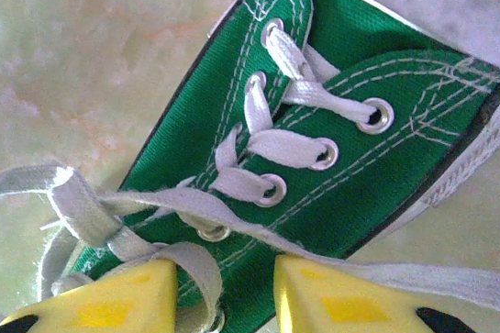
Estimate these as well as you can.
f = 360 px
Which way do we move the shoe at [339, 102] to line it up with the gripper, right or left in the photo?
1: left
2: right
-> 1
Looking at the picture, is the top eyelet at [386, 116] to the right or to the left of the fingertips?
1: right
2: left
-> 1
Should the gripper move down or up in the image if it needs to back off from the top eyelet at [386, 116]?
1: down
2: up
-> 1
